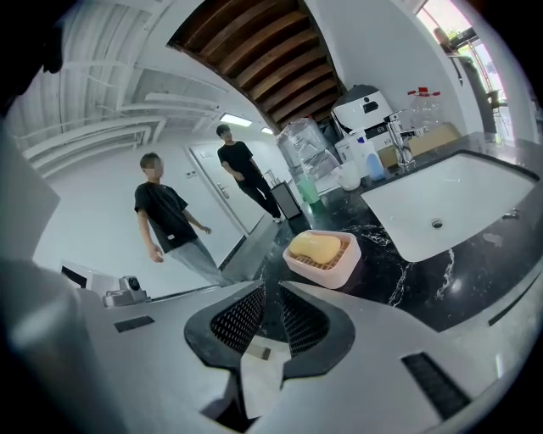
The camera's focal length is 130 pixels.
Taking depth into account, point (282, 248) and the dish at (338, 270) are 7.3 inches apart.
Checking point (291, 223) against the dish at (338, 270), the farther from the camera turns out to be point (291, 223).
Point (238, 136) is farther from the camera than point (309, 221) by 103.2 inches.
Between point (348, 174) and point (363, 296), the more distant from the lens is point (348, 174).
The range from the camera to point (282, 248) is 12.7 inches.
